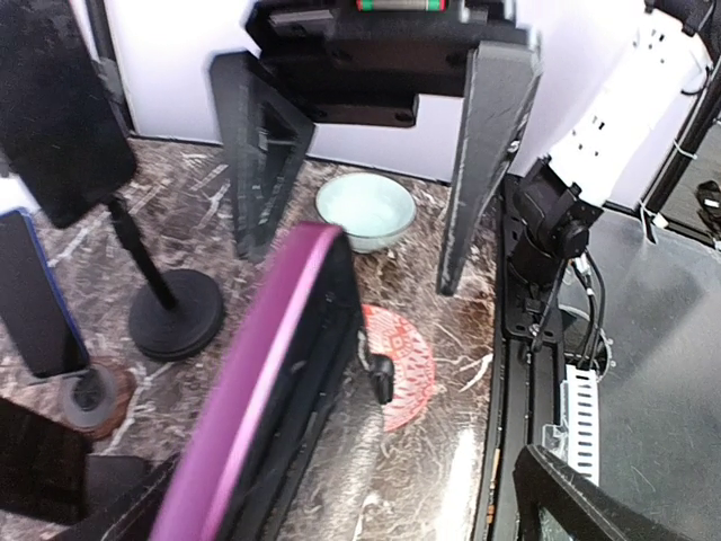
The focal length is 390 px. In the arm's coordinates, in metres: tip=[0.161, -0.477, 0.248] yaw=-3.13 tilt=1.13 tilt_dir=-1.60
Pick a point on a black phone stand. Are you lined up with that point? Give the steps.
Black phone stand: at (176, 310)
Where the gripper would land if lowered vertically: (341, 527)
Offset right in the picture ≈ -0.173 m
Offset up in the picture ≈ 0.196 m
Picture right, in the arm's axes = (cos(yaw), sin(yaw)) = (cos(-3.13), sin(-3.13)) = (-1.000, -0.012)
Picture up, in the arm's axes = (-sin(yaw), cos(yaw)) = (0.012, -1.000)
Move = offset right × picture right + offset up × picture up = -0.173 × (-1.000, -0.012) + 0.196 × (0.012, -1.000) = (0.175, -0.194) m
Goal = tip + move = (0.161, -0.477) + (0.175, -0.194) = (0.336, -0.671) m
Length of the move = √(0.175² + (-0.194)²) = 0.261 m
Lined up (within 0.02 m)? 0.261 ≥ 0.02, so no
